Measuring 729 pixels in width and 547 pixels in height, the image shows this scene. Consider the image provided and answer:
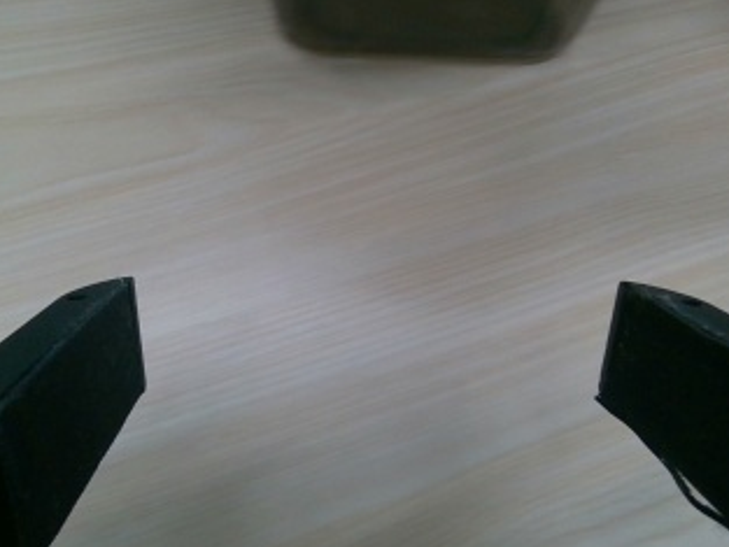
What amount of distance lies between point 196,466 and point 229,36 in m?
0.17

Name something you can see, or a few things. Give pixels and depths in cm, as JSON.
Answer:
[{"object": "white-lidded grey box", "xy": [432, 26], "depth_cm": 21.9}]

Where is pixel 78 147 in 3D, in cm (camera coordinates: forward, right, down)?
(16.7, -9.9, -4.4)

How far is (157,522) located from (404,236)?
103 mm

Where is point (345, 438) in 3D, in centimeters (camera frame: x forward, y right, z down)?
(12.6, -0.5, 4.1)

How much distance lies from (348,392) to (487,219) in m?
0.07

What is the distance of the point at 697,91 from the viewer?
212 mm

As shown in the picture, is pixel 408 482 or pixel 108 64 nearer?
pixel 408 482

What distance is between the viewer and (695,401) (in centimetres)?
7.6

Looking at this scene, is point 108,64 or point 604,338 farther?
point 108,64

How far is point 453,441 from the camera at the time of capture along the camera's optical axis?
128 mm

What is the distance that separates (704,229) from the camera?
0.17m

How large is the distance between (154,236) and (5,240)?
0.148 ft

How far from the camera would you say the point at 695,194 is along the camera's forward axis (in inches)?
7.13

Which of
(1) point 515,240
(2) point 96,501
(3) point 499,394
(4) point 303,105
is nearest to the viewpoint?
(2) point 96,501

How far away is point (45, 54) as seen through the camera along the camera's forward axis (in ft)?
0.62

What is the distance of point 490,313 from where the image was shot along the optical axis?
0.15m

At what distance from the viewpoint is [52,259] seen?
5.66 inches
